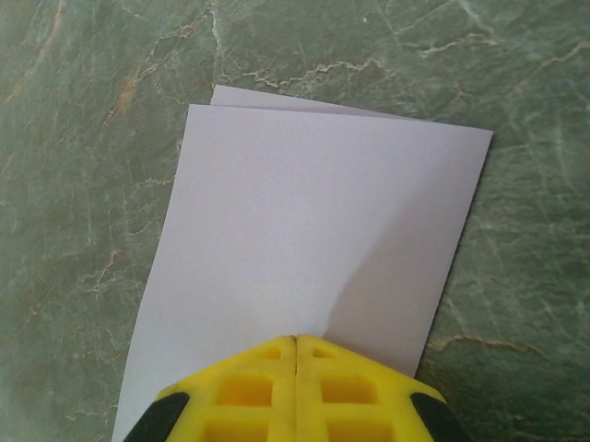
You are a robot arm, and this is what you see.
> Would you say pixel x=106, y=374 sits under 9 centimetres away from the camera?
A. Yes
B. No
B
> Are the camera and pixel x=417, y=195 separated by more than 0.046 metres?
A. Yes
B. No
A
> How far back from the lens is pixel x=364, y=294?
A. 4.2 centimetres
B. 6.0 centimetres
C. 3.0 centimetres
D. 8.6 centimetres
D
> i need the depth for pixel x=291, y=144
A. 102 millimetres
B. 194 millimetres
A
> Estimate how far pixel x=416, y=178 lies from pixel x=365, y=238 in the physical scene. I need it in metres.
0.018 metres.
